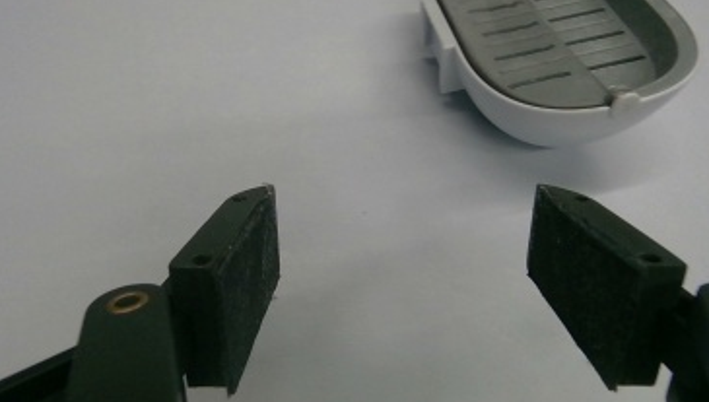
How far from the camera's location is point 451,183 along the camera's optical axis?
17.2cm

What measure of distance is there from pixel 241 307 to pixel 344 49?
0.541 ft

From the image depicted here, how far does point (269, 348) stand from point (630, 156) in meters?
0.181

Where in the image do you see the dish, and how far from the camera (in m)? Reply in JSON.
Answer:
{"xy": [562, 45], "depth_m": 0.177}

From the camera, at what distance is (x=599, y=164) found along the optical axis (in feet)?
0.621

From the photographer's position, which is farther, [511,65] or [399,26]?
[399,26]

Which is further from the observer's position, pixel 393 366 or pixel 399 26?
pixel 399 26

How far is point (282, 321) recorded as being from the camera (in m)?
0.134

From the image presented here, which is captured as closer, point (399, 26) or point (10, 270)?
point (10, 270)

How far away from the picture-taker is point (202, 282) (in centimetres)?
6.7

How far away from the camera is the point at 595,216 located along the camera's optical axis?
0.274 ft

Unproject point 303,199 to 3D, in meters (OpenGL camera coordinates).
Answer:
(-0.019, 0.001, -0.160)

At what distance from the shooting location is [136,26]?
20.2 centimetres

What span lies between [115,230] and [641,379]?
0.150m

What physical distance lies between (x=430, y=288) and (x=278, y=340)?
0.174 ft

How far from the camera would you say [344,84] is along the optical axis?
0.644 feet

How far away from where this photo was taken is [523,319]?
0.471 feet

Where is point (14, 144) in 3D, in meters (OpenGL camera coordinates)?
(-0.127, 0.021, -0.158)
